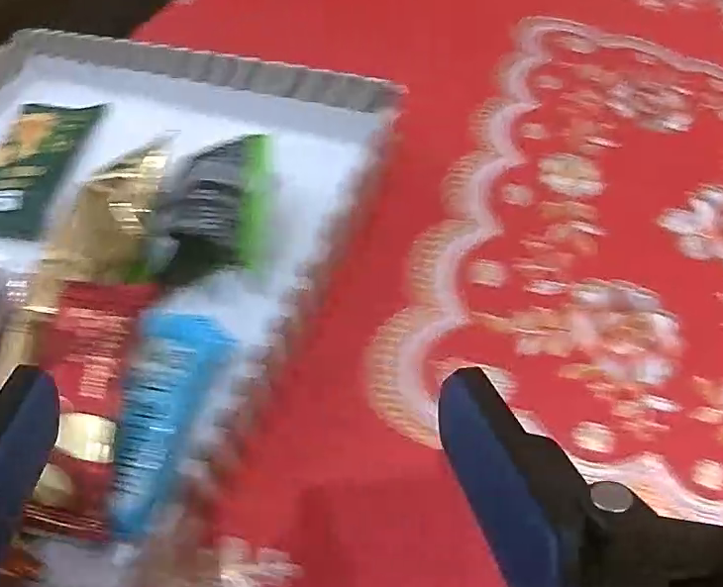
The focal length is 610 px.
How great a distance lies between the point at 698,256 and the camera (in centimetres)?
23.9

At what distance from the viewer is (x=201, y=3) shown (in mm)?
363

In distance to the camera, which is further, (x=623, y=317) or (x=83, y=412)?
(x=623, y=317)

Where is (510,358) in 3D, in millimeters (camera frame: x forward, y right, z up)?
(215, 54, -24)

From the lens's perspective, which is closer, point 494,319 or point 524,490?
point 524,490

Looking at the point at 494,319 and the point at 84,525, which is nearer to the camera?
the point at 84,525

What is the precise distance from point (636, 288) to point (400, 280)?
97 mm

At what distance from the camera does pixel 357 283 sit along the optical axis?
235mm

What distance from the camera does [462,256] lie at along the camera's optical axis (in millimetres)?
241

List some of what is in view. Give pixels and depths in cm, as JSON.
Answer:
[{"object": "Golden Crown packet", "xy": [91, 373], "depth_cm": 17.3}, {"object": "blue packet", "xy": [169, 401], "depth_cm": 18.0}, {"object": "red patterned tablecloth", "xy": [675, 146], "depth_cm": 27.8}]

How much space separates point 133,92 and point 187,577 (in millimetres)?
241

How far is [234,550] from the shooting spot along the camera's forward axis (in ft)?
0.58

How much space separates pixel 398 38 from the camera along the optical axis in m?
0.33

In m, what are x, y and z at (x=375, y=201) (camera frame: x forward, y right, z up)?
(0.258, 0.006, 0.039)

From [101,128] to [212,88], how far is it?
0.07 m

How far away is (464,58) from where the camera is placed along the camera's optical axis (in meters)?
0.32

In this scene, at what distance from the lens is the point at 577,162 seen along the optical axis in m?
0.27

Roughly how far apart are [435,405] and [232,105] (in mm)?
170
